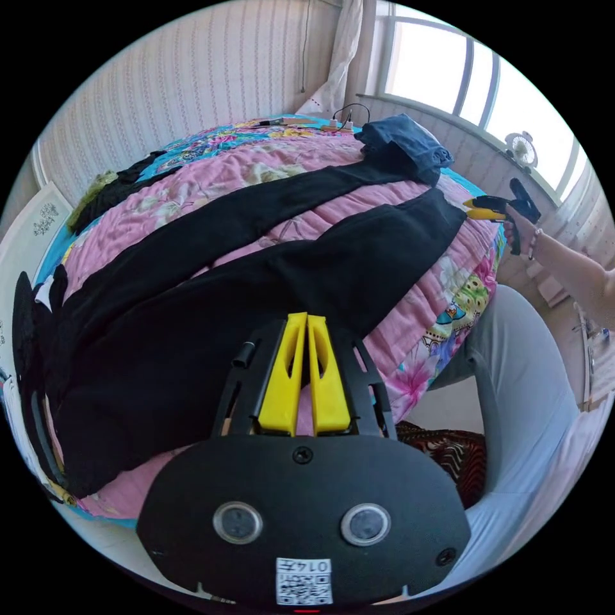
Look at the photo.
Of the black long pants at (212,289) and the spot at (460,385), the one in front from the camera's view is the black long pants at (212,289).
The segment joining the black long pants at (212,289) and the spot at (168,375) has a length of 11.7 centimetres.
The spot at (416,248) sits 28.5 centimetres from the camera.
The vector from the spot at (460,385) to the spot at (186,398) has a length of 132.1 centimetres.
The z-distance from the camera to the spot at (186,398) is 15.6 centimetres.
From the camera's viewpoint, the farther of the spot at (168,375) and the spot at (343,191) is the spot at (343,191).
